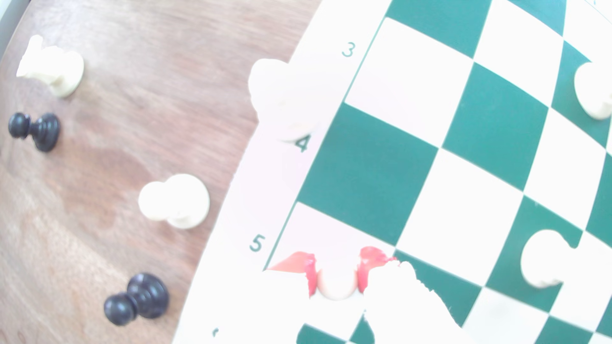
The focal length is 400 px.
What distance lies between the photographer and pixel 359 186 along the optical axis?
0.423ft

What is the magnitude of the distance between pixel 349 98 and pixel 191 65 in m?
0.060

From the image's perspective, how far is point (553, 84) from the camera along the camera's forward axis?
0.126m

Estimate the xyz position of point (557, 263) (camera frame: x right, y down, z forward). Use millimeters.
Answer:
(77, 27, 104)

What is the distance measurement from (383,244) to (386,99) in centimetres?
4.9

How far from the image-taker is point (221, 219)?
13.1 cm

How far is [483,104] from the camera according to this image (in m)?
0.128

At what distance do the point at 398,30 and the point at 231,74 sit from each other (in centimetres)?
6.2

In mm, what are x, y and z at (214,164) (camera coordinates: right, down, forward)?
(-37, -5, 133)

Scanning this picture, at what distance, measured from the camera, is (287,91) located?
9.6cm

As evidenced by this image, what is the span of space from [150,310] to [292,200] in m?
0.067

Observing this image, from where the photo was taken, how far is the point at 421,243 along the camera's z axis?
12.7 centimetres

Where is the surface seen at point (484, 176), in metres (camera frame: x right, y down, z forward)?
(0.056, -0.001, 0.127)

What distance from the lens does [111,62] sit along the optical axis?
0.138m

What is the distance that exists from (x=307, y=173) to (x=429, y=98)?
4.9 centimetres

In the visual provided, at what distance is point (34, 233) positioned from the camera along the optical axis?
0.449 ft

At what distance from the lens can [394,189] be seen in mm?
128

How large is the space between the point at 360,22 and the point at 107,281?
0.142 metres
